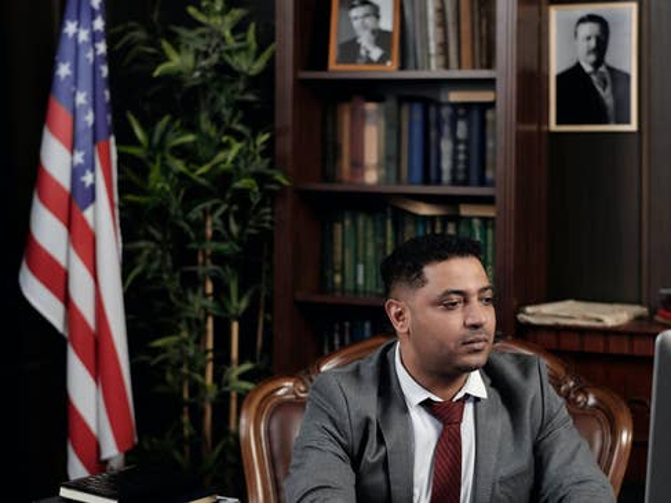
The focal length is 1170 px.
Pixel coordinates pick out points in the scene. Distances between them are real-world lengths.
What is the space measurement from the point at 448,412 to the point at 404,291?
0.24 meters

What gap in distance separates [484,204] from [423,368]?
1.48m

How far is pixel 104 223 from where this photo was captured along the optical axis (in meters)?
3.46

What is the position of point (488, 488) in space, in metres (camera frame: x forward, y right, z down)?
(2.09, 0.27, 0.42)

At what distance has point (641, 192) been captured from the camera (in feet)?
12.0

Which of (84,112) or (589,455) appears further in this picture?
(84,112)

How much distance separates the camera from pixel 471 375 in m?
2.17

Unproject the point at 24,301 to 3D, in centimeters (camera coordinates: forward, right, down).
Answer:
(373, -98, 16)

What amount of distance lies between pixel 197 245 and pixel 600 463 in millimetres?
1589

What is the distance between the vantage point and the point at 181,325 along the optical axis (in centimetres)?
374

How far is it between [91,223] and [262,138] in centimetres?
57

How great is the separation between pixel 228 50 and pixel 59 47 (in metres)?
0.52

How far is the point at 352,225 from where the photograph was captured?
3.70m

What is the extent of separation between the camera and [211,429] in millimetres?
3910

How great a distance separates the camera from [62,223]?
3.41 meters

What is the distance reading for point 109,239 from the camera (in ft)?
11.4

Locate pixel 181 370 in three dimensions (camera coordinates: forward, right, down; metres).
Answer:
(3.75, -0.49, 0.38)

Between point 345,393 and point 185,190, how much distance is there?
5.57 feet

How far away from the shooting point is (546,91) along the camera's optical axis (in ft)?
12.0

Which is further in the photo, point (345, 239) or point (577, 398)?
point (345, 239)

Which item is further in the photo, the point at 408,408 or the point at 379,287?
the point at 379,287
